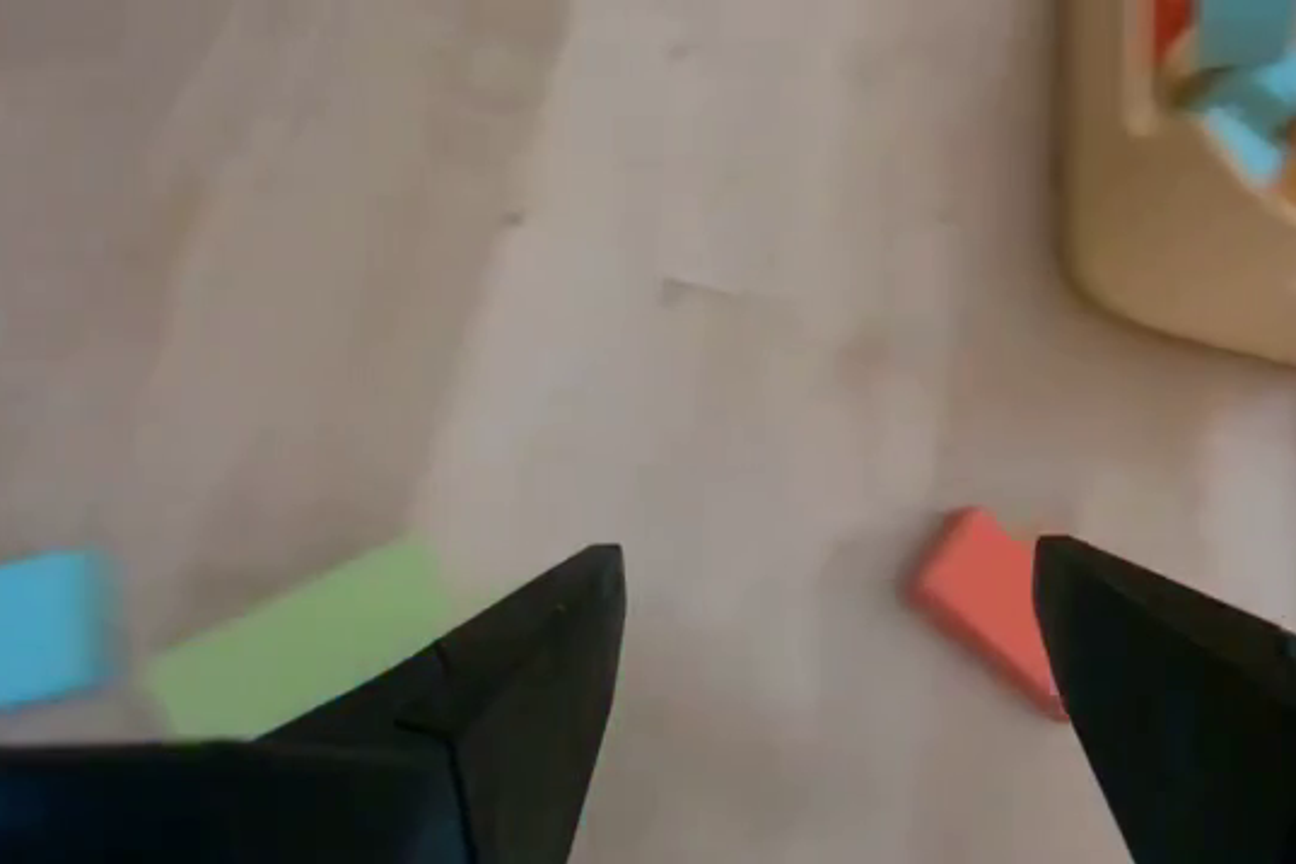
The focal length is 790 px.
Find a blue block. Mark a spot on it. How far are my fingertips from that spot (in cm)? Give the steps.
Where the fingertips would meet: pixel (819, 570), depth ~ 10.9 cm
Blue block: pixel (42, 594), depth ~ 16.0 cm
Forward = object depth - fingertip depth = 16.0 - 10.9 = 5.1 cm
Right of the fingertips ~ -15.5 cm
Down from the fingertips ~ 1.4 cm
Straight-line distance = sqrt(forward**2 + right**2 + down**2) = sqrt(5.1**2 + (-15.5)**2 + 1.4**2) = 16.4 cm
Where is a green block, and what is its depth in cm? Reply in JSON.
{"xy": [288, 655], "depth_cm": 16.9}
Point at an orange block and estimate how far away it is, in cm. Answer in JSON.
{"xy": [973, 578], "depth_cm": 21.0}
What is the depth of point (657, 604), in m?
0.20
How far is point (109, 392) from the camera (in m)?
0.19
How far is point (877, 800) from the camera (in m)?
0.20
